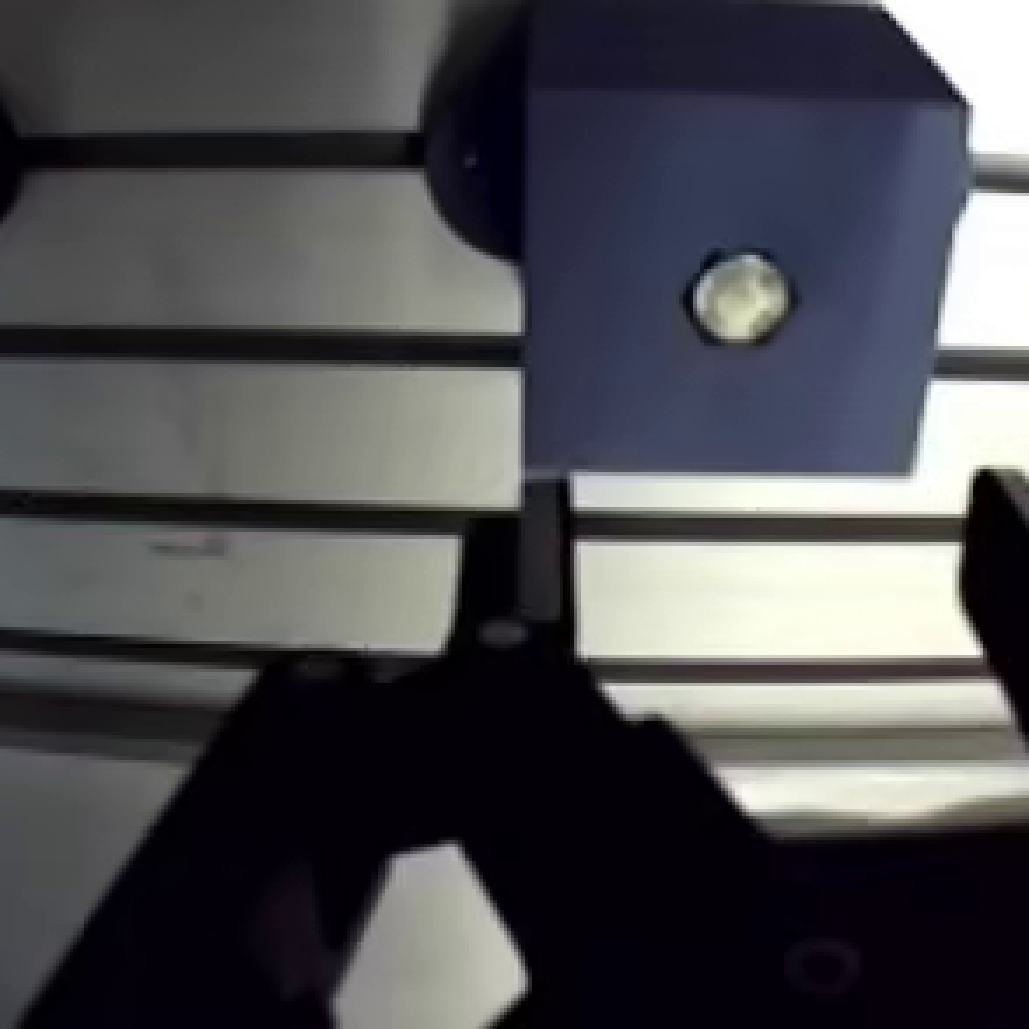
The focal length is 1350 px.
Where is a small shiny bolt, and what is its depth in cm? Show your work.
Location: (740, 299)
Edge pixels: (691, 299), (792, 299)
Size in the image = 792 - 691 = 101 px
Physical size: about 1.8 cm
Distance from the camera = focal length * physical size / size in the image = 1350 * 1.8 / 101 = 24.1 cm
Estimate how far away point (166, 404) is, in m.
0.327
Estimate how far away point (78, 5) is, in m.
0.275
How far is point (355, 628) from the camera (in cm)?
36.2
